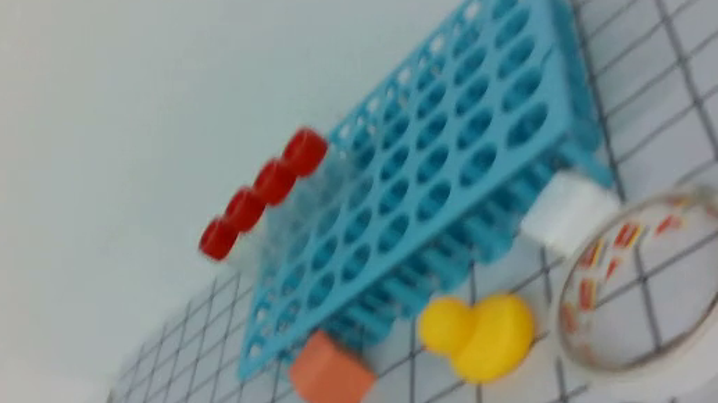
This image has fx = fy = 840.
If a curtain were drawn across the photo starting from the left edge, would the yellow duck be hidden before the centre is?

no

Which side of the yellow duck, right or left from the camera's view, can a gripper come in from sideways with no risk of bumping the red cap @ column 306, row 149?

right

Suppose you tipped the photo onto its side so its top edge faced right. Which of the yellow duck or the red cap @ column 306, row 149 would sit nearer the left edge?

the yellow duck

